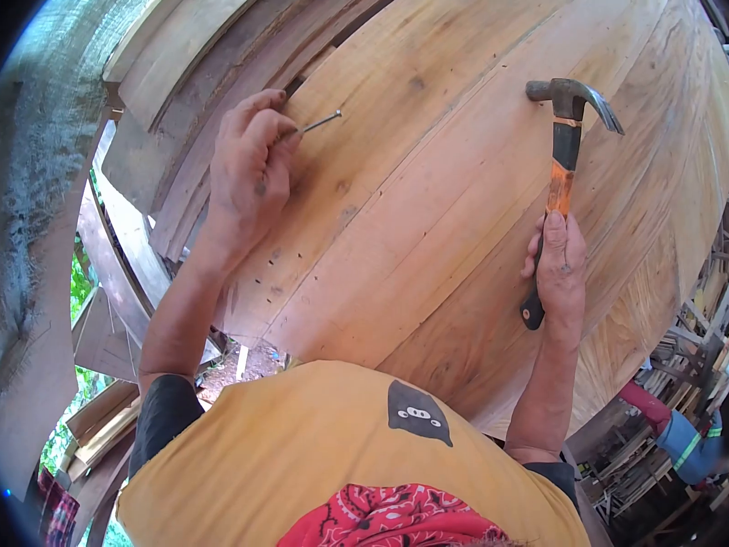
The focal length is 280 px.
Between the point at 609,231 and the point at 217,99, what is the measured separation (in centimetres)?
58.9

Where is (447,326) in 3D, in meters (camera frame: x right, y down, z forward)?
(0.113, 0.072, 0.365)

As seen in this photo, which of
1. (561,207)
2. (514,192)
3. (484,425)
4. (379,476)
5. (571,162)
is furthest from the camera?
(484,425)

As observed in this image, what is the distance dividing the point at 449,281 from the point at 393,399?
158mm

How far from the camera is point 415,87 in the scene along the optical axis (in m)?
0.247

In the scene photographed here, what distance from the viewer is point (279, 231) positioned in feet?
0.993

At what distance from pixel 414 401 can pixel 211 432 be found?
0.220 metres

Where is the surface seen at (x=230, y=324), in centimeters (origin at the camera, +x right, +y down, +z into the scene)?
(-18.3, 6.9, 34.7)

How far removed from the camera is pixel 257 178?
0.687 feet

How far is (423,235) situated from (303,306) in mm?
167

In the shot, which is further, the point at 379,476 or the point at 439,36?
the point at 439,36

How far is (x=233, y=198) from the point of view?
0.210 meters

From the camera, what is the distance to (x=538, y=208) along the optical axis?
11.97 inches

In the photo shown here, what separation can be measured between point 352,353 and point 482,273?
0.669ft

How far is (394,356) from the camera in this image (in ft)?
1.245

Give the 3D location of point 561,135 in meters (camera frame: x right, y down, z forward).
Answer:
(0.203, -0.146, 0.213)

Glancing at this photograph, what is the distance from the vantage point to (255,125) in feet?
0.649

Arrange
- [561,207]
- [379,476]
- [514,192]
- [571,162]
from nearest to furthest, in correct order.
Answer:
1. [379,476]
2. [571,162]
3. [561,207]
4. [514,192]

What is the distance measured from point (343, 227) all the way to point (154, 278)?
27.80 inches

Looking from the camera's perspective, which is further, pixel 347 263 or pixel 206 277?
pixel 347 263

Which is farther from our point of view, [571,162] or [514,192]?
[514,192]

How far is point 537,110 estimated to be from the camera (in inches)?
10.00

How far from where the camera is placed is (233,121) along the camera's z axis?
0.662 ft
